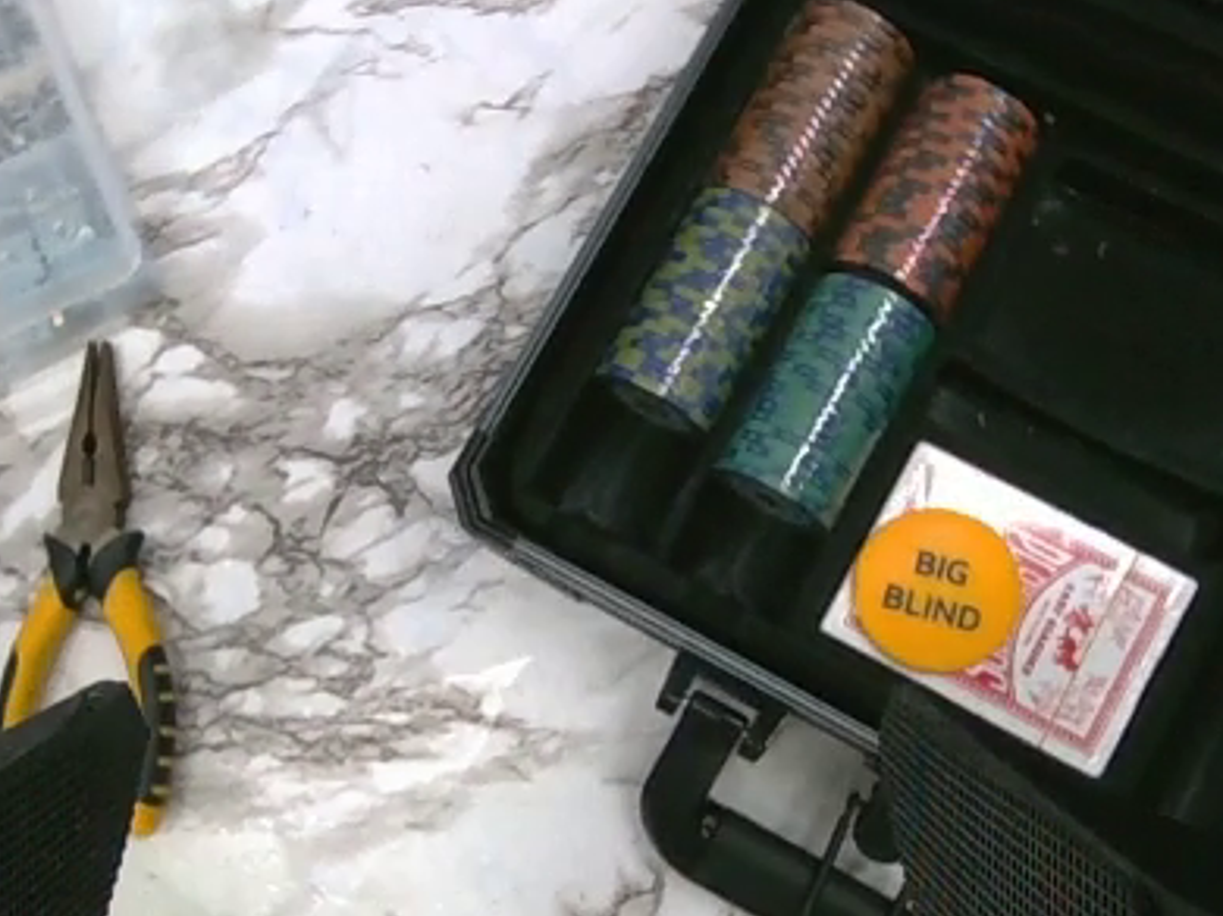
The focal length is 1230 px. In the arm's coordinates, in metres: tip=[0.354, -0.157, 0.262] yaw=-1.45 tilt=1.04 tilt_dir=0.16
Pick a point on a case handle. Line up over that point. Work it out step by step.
Case handle: at (772, 854)
Going straight down, the gripper lands at: (595, 742)
Error right in the image: about 0.053 m
Error up in the image: about -0.034 m
Image right, in the arm's axes = (cos(yaw), sin(yaw)) = (cos(-1.45), sin(-1.45)) = (0.121, -0.993)
Image up, in the arm's axes = (-sin(yaw), cos(yaw)) = (0.993, 0.121)
Move = error right * image right + error up * image up = 0.053 * (0.121, -0.993) + (-0.034) * (0.993, 0.121) = (-0.027, -0.057) m
Target = tip + move = (0.354, -0.157) + (-0.027, -0.057) = (0.327, -0.214) m
Length of the move = sqrt((-0.027)^2 + (-0.057)^2) = 0.063 m
Lined up before moving (within 0.02 m)? 0.063 >= 0.02, so no
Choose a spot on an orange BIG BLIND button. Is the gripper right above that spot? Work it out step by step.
Orange BIG BLIND button: at (929, 588)
Going straight down, the gripper lands at: (595, 742)
Error right in the image: about 0.100 m
Error up in the image: about 0.043 m
Image right, in the arm's axes = (cos(yaw), sin(yaw)) = (cos(-1.45), sin(-1.45)) = (0.121, -0.993)
Image up, in the arm's axes = (-sin(yaw), cos(yaw)) = (0.993, 0.121)
Move = error right * image right + error up * image up = 0.100 * (0.121, -0.993) + 0.043 * (0.993, 0.121) = (0.055, -0.094) m
Target = tip + move = (0.354, -0.157) + (0.055, -0.094) = (0.409, -0.251) m
Length of the move = sqrt(0.055^2 + (-0.094)^2) = 0.109 m
Lined up (within 0.02 m)? 0.109 >= 0.02, so no
